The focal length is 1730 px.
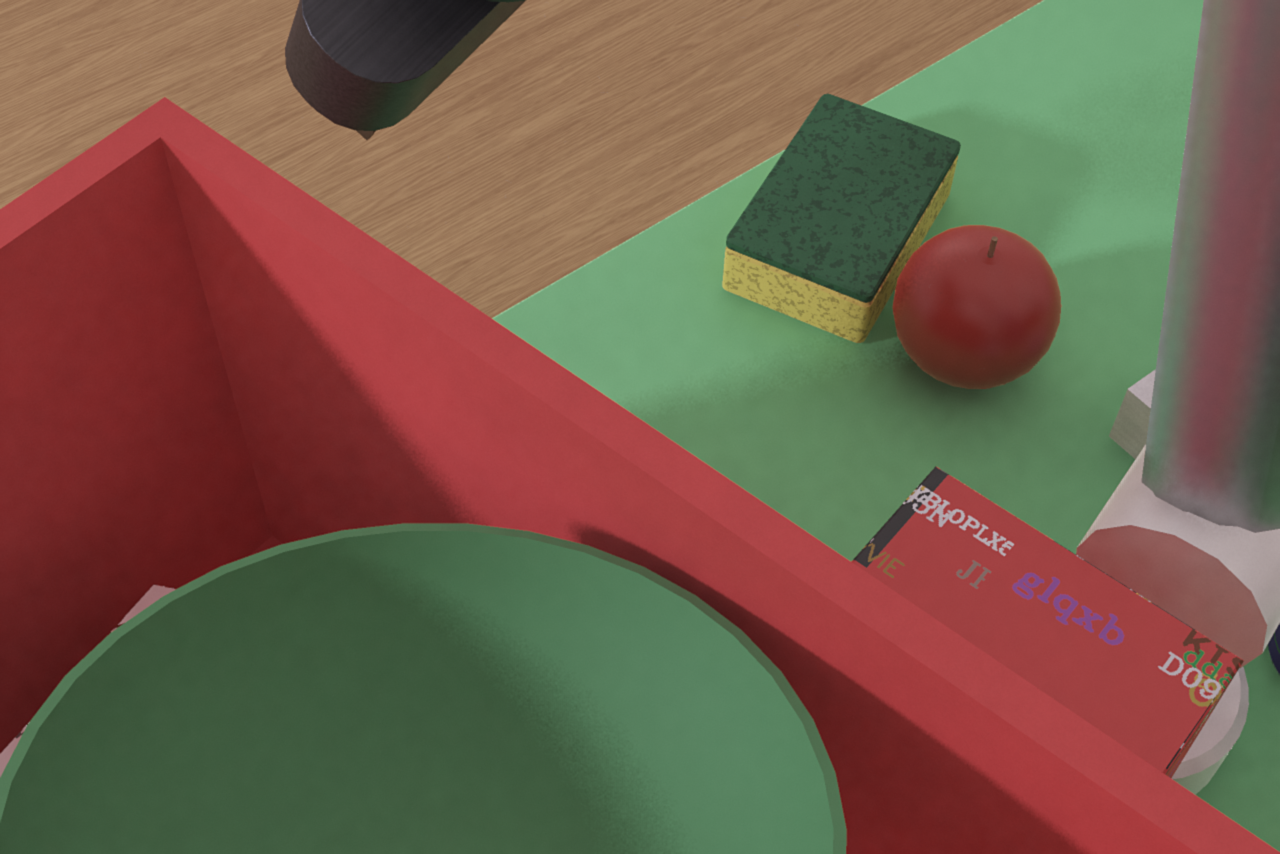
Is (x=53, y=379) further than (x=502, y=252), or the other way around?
(x=502, y=252)

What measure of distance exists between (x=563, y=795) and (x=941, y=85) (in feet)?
1.655

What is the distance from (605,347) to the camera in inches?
29.55

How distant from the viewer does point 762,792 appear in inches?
16.95

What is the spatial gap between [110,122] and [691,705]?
1.407m

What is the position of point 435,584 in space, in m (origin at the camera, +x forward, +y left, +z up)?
(0.473, 0.056, -0.043)

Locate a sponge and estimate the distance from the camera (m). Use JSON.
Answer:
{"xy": [840, 217], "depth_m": 0.752}

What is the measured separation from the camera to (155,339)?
0.561 metres

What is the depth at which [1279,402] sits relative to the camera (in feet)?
1.537

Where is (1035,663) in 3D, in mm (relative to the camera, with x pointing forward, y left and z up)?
(456, -104, -62)

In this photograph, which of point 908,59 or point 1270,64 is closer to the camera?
point 1270,64

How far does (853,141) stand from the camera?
2.560 feet

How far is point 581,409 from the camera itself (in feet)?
1.493

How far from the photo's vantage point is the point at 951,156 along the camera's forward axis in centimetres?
77.6

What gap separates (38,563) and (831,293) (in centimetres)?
34.0

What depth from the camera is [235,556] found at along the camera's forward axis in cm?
67.3

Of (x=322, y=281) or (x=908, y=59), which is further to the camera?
(x=908, y=59)

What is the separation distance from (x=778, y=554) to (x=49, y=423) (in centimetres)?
24.9
